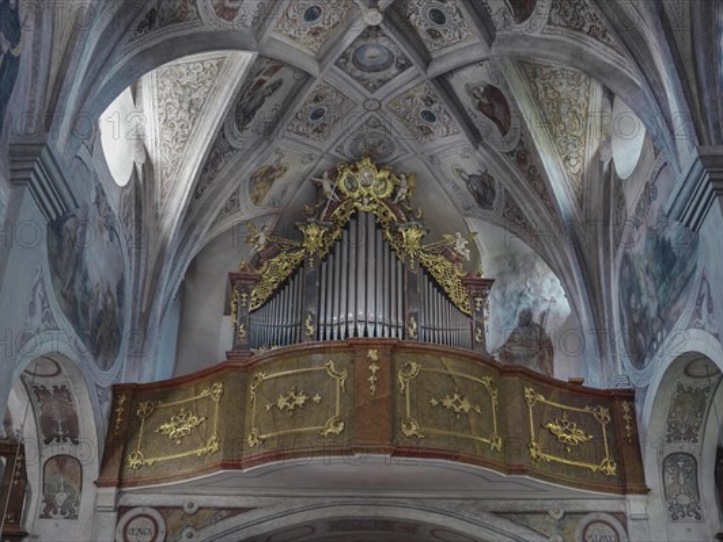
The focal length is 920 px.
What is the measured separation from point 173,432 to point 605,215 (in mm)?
7288

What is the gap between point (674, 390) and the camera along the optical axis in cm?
1217

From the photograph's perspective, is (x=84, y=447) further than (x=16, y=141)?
Yes

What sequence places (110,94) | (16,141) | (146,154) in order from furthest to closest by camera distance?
(146,154) > (110,94) > (16,141)

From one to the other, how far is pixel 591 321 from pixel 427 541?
4187 mm

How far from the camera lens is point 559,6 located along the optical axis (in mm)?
12590

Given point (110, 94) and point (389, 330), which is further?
point (389, 330)

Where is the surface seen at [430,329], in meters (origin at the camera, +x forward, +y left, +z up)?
(14.80, -1.10, -0.94)

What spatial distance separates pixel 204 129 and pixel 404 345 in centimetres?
527

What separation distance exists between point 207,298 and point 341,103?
14.3ft

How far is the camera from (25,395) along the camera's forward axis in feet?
41.4

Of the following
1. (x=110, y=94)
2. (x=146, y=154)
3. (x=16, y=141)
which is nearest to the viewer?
(x=16, y=141)

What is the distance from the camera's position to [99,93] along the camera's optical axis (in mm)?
11468

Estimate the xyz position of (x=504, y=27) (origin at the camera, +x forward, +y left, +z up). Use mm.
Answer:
(13483, -2098, 3559)

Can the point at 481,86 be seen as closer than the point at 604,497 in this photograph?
No

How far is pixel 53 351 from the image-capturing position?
35.9 feet

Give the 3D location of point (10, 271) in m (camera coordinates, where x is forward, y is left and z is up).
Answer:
(9.21, 3.50, 0.00)

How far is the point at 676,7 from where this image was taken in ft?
35.3

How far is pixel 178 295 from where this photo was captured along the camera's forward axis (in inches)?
671

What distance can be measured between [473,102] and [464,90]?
28 centimetres

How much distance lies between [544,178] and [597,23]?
328 cm

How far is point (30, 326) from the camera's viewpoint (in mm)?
10243

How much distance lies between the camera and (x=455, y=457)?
37.5 feet
